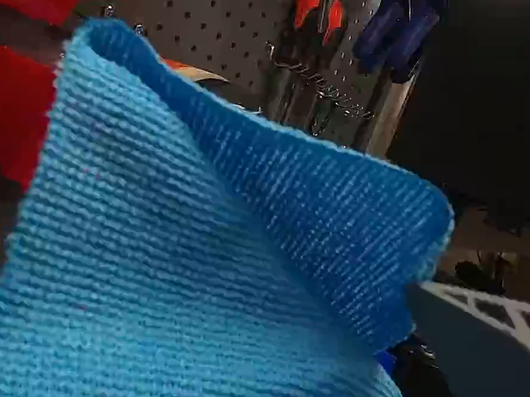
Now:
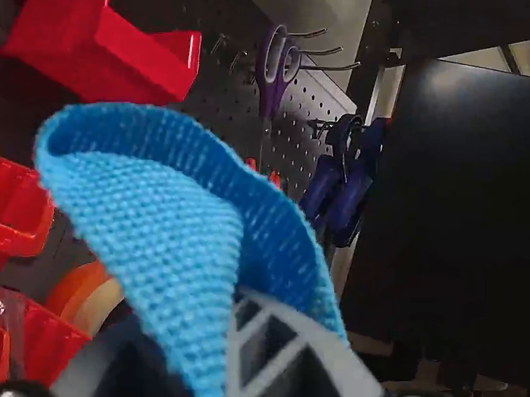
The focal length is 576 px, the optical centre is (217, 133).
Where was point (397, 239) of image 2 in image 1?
[460, 76]
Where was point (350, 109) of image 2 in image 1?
out of view
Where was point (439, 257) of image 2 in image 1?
[504, 96]
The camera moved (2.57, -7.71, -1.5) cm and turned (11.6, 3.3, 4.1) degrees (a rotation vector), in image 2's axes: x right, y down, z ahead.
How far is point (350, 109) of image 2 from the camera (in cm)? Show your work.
Same point in image 1: out of view, so can't triangulate
Depth by eye ≈ 93.9 cm
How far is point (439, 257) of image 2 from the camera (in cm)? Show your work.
Same point in image 1: (504, 96)
Lens distortion: too large to triangulate
Depth by eye ≈ 66.3 cm
